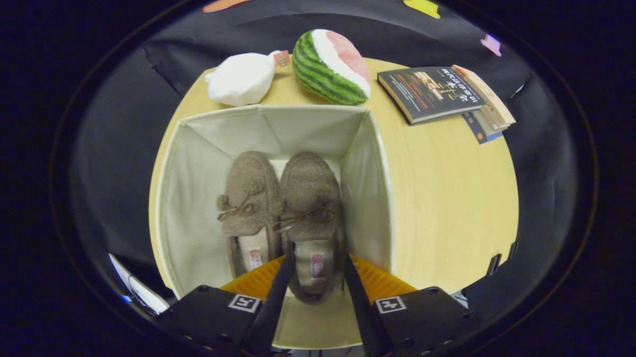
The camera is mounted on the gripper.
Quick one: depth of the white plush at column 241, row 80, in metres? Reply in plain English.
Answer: The depth is 0.240 m.
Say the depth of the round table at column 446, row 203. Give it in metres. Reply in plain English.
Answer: Somewhere near 0.276 m.
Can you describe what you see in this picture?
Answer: A pair of brown shoes sits in a pale fabric bin on a light wooden table, with a watermelon-patterned plush, a white object and some books around it, and gripper jaws at the bottom.
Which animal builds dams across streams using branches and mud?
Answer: Beavers build dams across streams using branches and mud.
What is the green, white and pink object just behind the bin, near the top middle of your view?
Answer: A watermelon-patterned plush
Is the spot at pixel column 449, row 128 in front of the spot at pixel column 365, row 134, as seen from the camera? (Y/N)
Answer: N
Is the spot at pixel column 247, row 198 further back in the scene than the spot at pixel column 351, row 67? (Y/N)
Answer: N
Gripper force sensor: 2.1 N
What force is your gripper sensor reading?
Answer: 2.1 N
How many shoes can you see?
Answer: Two
